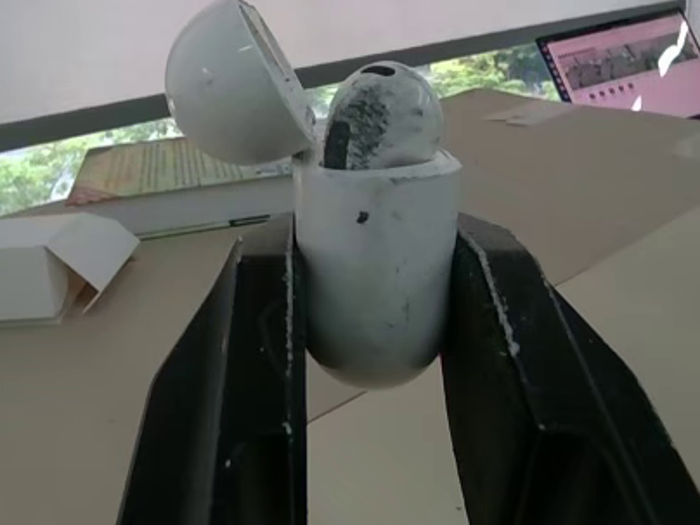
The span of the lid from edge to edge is 1.6 centimeters.
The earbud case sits 7.7 centimeters from the camera.
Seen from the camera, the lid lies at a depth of 7.9 centimeters.
